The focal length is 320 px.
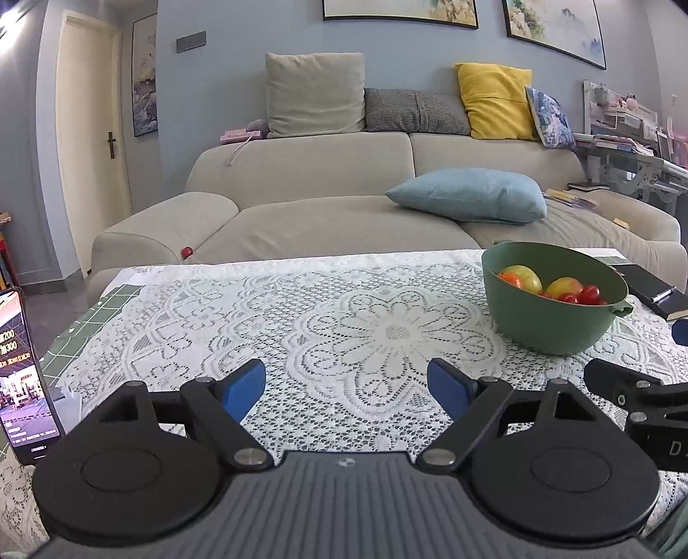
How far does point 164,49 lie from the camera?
3.704 ft

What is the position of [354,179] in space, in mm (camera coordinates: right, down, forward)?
(36, -439, 1254)

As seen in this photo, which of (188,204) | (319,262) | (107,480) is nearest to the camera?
(107,480)

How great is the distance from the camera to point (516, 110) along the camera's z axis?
1.228 m

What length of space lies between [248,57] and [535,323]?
5.300ft

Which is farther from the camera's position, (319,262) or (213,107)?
(213,107)

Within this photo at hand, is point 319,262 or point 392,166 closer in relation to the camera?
point 319,262

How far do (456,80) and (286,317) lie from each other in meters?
1.508

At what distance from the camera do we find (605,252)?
2.006 feet

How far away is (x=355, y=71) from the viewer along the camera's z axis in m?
1.209

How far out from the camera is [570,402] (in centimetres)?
7.7

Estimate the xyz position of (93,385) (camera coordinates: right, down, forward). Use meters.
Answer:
(-0.304, 0.118, 0.284)

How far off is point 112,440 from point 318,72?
1.487 m

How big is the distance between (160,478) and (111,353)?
1.343 feet

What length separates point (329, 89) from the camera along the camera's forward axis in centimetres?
121.3

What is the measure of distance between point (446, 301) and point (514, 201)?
484mm

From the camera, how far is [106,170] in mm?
2078

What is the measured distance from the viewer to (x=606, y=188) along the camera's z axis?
3.784 ft

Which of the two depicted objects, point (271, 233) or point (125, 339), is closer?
point (125, 339)

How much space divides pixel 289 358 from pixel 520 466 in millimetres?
308

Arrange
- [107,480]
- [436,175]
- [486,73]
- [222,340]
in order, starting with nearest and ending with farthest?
[107,480], [222,340], [436,175], [486,73]

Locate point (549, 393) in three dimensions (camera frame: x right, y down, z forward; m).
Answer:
(0.063, 0.032, 0.081)

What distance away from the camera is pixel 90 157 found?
1.799 meters
